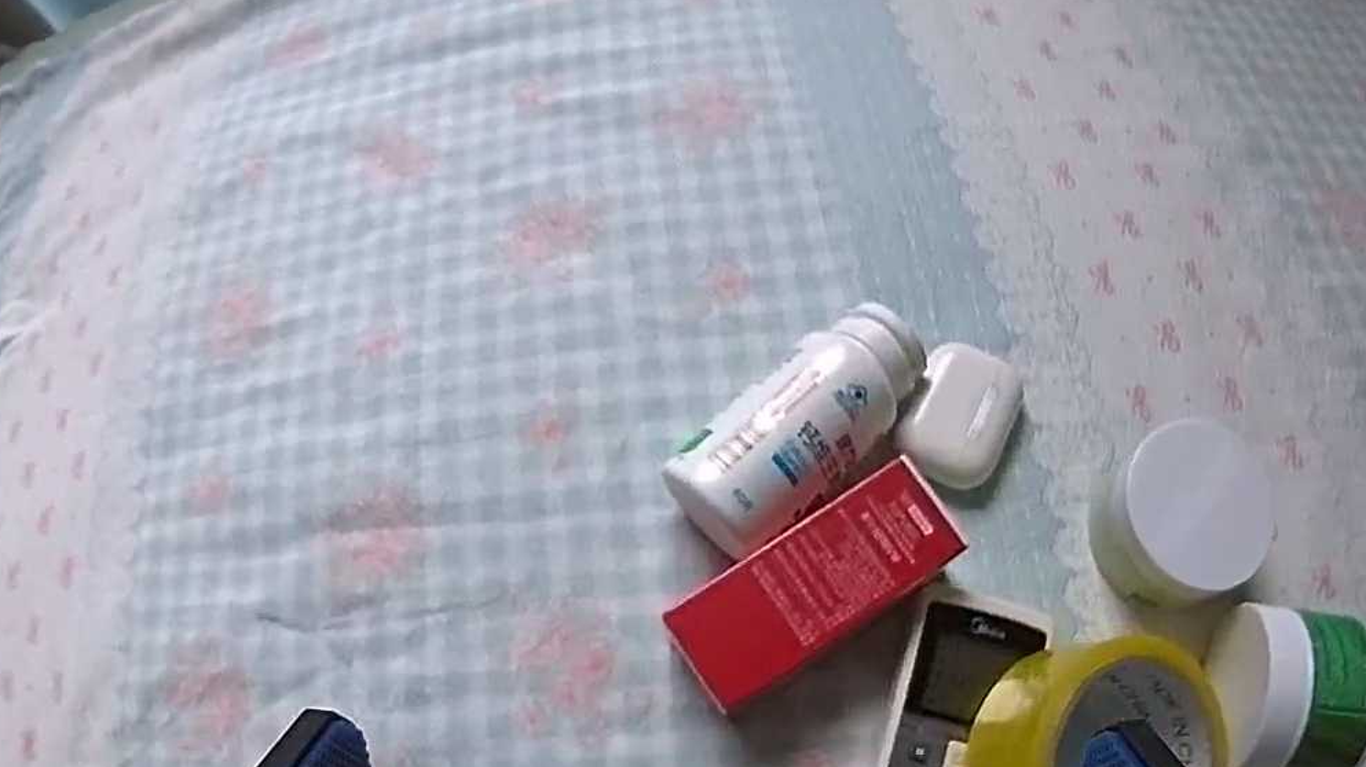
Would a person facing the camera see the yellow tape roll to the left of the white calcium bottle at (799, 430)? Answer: Yes.
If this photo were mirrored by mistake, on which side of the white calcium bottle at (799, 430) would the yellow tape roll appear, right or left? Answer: Left.
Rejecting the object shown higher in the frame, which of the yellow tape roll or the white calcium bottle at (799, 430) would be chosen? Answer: The yellow tape roll.
